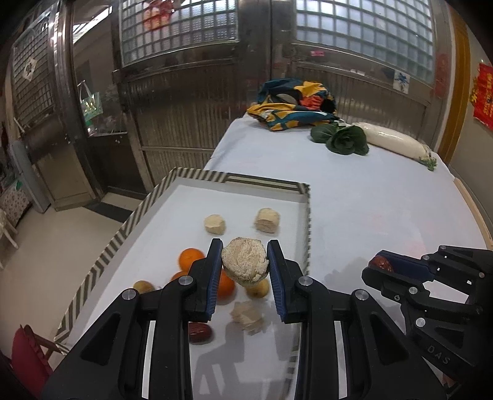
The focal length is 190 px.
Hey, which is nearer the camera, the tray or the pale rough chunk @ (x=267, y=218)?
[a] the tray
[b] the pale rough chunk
[a]

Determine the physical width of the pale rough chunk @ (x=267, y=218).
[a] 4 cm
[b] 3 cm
[b]

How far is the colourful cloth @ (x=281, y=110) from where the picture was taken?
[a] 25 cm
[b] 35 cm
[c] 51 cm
[c]

